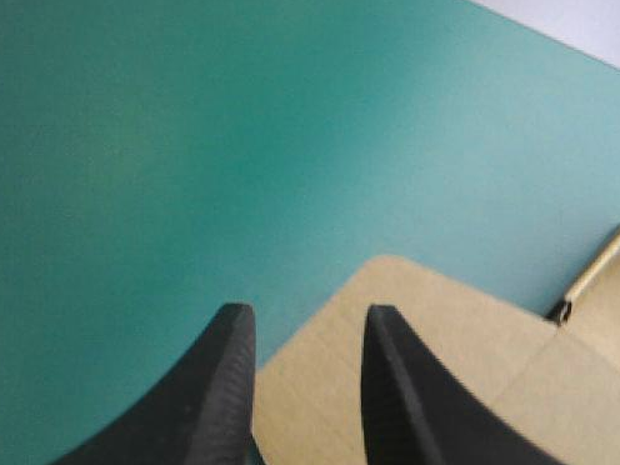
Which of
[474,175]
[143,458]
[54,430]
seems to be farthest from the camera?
[474,175]

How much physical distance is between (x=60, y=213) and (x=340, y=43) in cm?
29.6

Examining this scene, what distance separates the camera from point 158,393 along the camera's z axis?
87 millimetres

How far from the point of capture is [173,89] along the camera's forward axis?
0.51m

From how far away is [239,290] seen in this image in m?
0.42

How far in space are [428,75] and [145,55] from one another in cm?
25.4

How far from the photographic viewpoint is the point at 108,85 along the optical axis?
503 mm

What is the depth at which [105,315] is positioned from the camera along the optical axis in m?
0.40

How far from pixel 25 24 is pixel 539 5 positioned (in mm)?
864

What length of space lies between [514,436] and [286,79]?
0.48 meters

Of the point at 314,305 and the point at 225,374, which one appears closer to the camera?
the point at 225,374

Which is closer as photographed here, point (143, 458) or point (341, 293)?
point (143, 458)

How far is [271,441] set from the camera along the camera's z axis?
36.1 centimetres

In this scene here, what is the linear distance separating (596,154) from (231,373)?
0.52 m

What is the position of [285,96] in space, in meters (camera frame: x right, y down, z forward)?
(-0.021, -0.117, 0.523)

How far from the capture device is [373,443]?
112mm

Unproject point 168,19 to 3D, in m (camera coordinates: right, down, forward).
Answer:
(-0.131, -0.197, 0.557)

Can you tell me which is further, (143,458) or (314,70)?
(314,70)

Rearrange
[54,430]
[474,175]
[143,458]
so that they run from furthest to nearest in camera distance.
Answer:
[474,175]
[54,430]
[143,458]

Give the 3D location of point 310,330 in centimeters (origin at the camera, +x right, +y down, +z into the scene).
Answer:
(0.0, 6.2, 40.0)

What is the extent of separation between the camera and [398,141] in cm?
51.2

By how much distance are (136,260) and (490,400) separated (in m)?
0.25

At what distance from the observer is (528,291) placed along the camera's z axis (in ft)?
1.47
